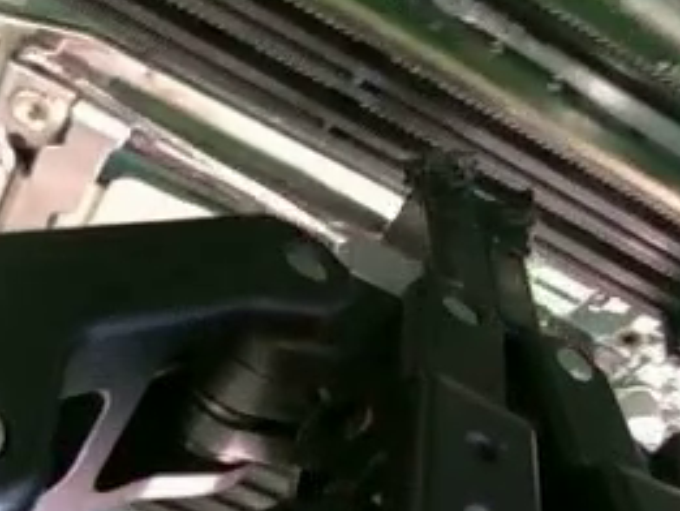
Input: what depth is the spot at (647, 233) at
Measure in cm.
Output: Roughly 17.2cm.
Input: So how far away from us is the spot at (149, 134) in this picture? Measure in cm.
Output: The depth is 17.2cm.
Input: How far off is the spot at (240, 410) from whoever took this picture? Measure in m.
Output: I'd estimate 0.110m.
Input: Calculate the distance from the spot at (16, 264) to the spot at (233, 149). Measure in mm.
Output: Looks like 85mm.
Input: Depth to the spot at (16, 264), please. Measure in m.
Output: The spot at (16, 264) sits about 0.092m away.
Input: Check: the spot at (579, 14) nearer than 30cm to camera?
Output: Yes
